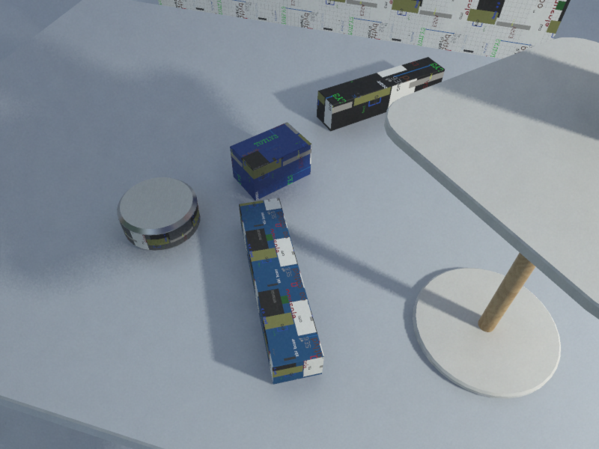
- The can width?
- Close to 8.1 cm.
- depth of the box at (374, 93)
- It's 64.9 cm away.
